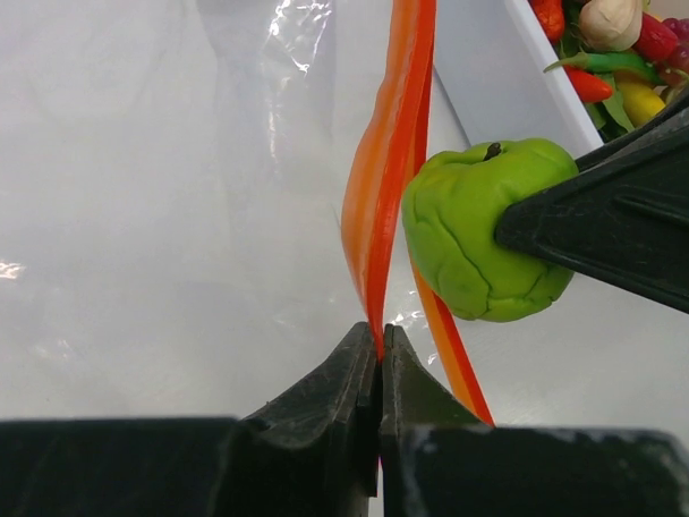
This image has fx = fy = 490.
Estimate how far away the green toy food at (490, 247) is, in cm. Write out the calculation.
Physical span ~ 6.0 cm
Edge pixels: (490, 144), (490, 320)
Span in pixels = 320 - 144 = 176 px
Depth = focal length * physical span / span in pixels = 490 * 6.0 / 176 = 16.7 cm
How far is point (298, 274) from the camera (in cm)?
37.6
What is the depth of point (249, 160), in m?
0.39
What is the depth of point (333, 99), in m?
0.45
